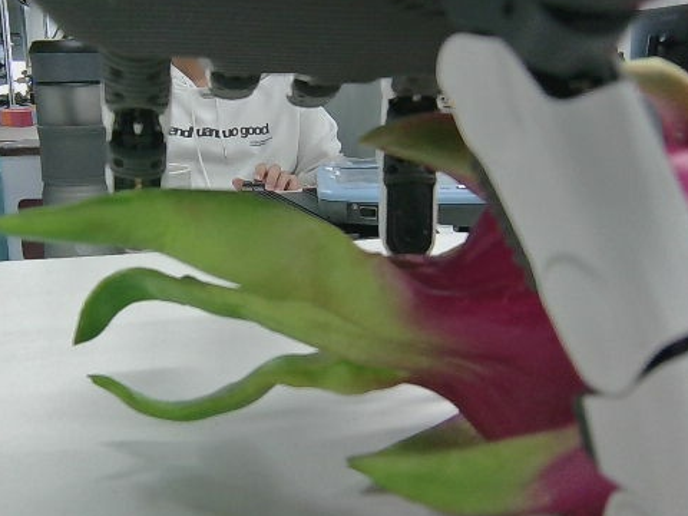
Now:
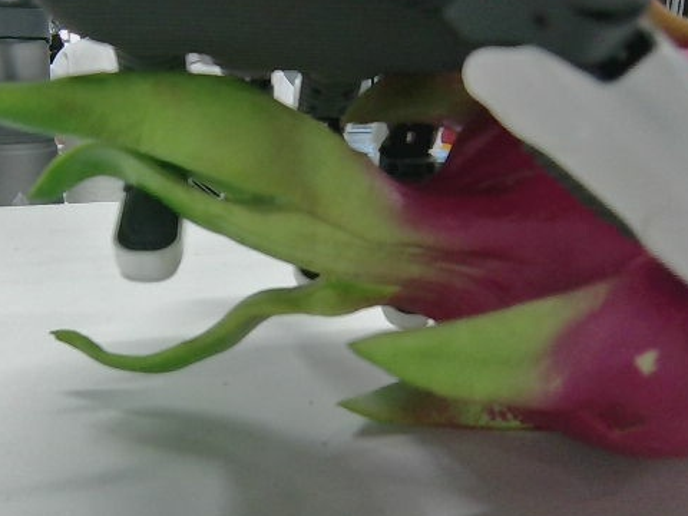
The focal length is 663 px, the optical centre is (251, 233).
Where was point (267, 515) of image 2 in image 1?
out of view
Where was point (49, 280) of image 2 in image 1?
[157, 343]
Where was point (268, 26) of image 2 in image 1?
on the gripper
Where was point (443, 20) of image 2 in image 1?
on the gripper
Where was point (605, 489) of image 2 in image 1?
out of view
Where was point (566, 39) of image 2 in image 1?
on the gripper
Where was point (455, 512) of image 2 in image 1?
out of view
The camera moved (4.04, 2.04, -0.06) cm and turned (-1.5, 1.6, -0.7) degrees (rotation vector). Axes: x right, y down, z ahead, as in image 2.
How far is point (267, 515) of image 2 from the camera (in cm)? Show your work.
Match in image 1: out of view, so can't triangulate
Depth ~ 14.8 cm
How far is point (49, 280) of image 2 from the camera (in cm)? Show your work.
Match in image 1: (157, 343)
Lens distortion: small
Corrected for the turn = (157, 343) rotated by (1.5, -1.6, 0.7) degrees = (137, 324)
Parallax in x = 137 - 49 = 88 px
Pixels from centre = 137 - 251 = -114 px
Depth = (focal length * move right - pixels from centre * move ahead) / parallax = (663 * 4.04 - (-114) * (-0.06)) / 88 = (2678.52 - 6.84) / 88 = 2671.68 / 88 = 30.4 cm
